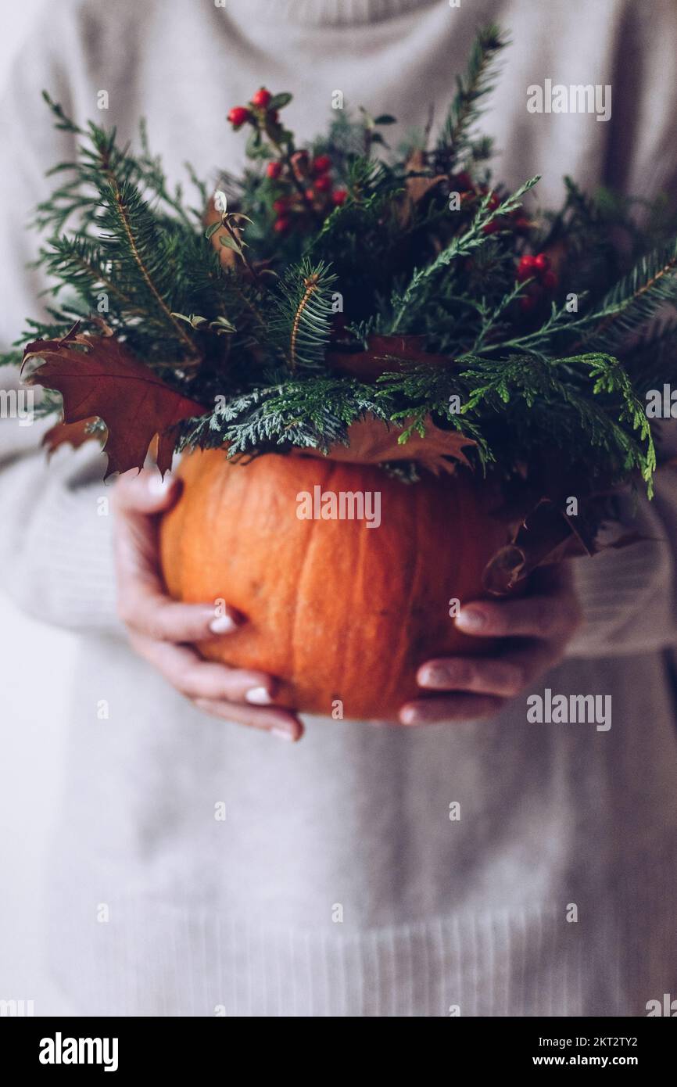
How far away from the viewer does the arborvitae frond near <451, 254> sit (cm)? 62.3 cm
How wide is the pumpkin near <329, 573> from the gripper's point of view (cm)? 19.7 cm
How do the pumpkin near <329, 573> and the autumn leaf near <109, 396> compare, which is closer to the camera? the autumn leaf
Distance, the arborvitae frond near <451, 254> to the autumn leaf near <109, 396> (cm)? 19.3 cm
